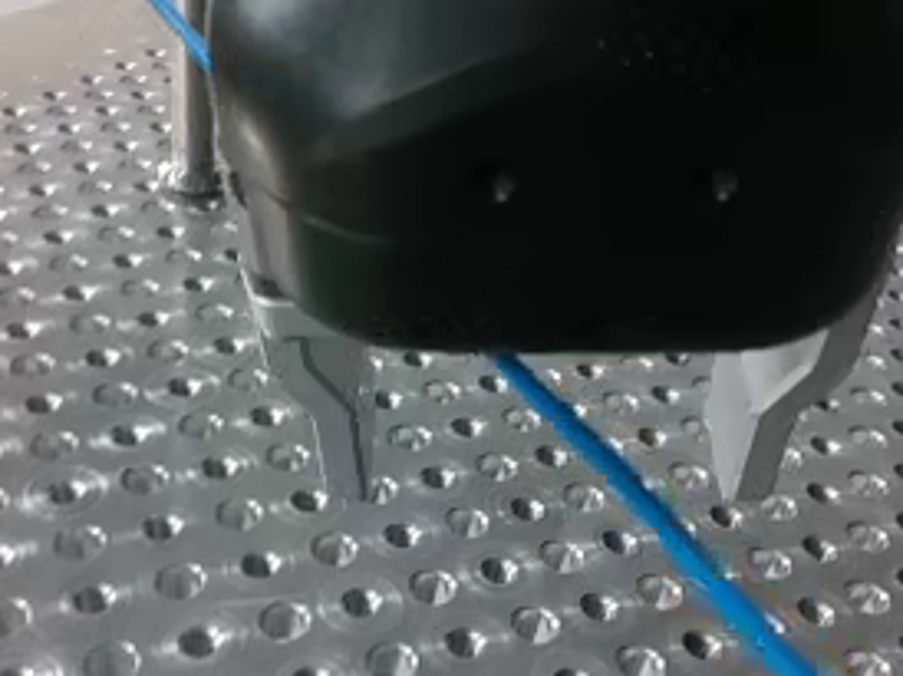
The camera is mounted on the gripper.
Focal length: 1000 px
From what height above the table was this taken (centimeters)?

About 13.3 centimetres.

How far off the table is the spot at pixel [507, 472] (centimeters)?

About 0.0 centimetres.

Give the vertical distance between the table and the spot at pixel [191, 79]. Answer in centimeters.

About 3.3 centimetres.

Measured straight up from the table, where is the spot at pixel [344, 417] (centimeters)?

About 4.1 centimetres.

